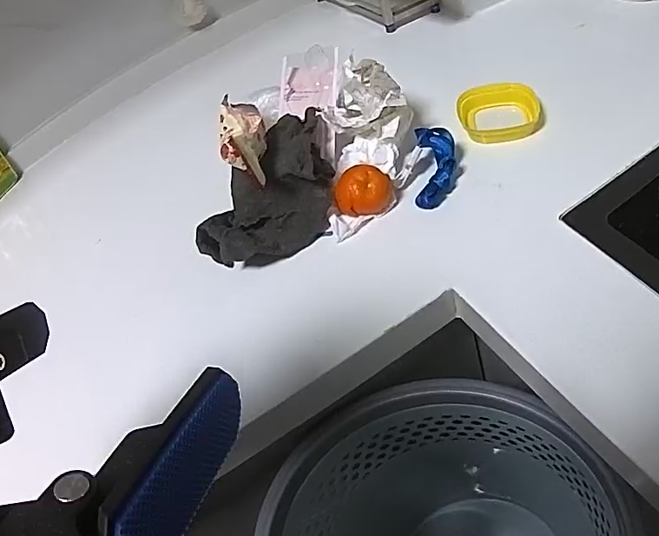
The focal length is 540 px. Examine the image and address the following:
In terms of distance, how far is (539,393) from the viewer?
0.31 metres

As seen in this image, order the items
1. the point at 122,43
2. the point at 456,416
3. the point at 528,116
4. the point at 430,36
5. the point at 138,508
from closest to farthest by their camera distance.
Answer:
the point at 138,508 < the point at 456,416 < the point at 528,116 < the point at 430,36 < the point at 122,43

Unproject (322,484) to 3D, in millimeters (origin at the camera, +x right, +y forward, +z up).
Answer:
(-12, 399, -169)

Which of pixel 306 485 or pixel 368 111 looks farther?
pixel 368 111

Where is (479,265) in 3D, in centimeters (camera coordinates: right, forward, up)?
(10.2, 35.6, 0.1)

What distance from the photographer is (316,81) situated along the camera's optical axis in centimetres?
46.9

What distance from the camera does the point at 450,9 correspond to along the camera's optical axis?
0.61m

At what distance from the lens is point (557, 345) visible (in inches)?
11.76

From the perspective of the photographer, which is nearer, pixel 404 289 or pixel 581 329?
pixel 581 329

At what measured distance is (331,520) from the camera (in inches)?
16.54

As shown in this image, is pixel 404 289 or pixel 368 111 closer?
pixel 404 289

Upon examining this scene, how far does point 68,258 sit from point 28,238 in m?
0.11

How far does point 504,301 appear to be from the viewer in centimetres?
33.1

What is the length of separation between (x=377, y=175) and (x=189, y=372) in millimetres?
203

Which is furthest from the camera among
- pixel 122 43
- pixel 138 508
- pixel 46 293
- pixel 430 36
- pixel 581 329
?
pixel 122 43

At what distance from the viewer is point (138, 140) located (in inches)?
24.96

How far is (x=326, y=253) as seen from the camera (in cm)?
40.8

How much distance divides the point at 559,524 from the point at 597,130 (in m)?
0.36

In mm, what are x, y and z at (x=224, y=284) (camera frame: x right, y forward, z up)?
(-84, 421, -13)

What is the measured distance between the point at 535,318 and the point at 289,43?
0.53 meters

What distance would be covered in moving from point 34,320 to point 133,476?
4.53 inches

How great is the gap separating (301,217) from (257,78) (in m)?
0.30

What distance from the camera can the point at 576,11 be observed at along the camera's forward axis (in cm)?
54.5
